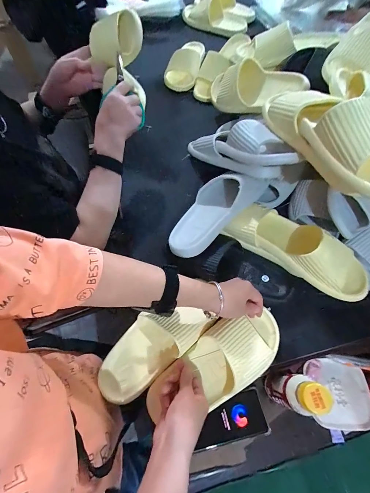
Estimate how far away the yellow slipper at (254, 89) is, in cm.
60.3
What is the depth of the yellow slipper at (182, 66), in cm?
80.0
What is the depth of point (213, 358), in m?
0.360
